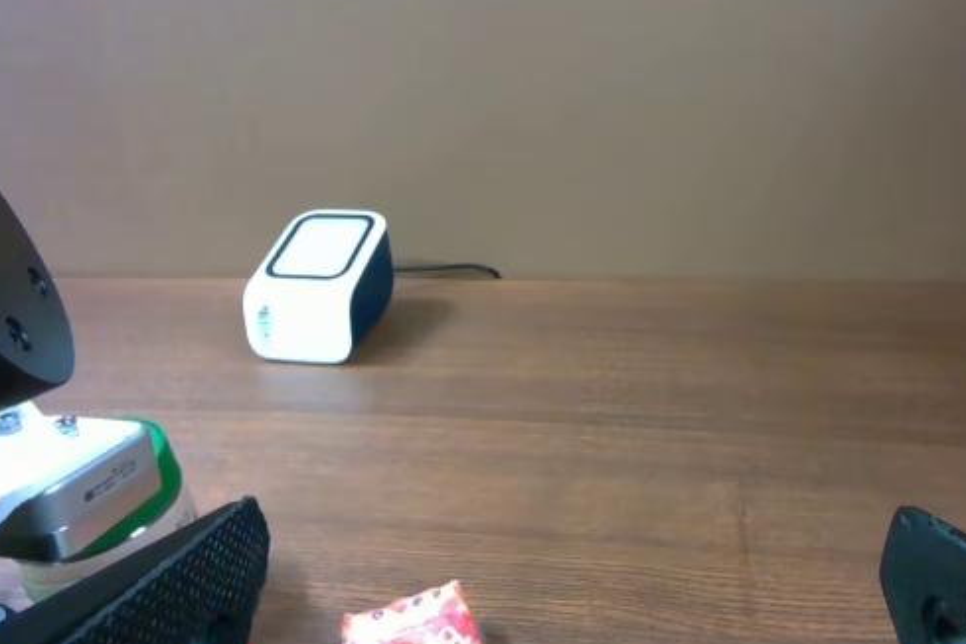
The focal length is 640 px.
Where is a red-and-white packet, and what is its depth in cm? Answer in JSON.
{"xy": [419, 627], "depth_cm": 25.5}
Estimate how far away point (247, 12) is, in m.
0.547
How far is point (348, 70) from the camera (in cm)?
56.3
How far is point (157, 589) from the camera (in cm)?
7.1
